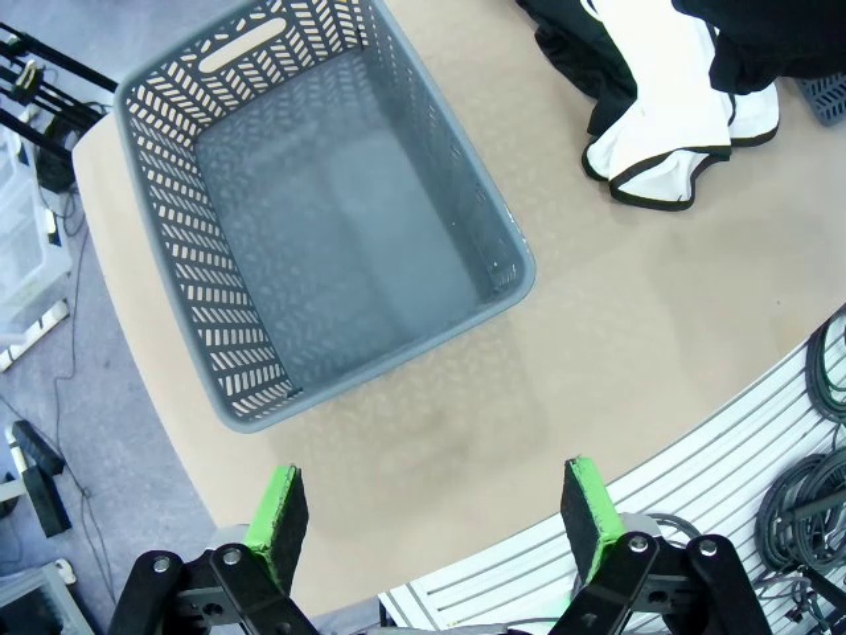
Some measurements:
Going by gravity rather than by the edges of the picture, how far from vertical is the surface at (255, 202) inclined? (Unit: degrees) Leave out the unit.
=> 89
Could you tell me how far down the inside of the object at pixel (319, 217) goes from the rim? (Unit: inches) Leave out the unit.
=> 5
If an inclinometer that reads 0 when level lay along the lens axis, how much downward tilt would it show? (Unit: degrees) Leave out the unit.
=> 86
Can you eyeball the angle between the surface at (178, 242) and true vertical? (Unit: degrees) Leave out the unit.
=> 2
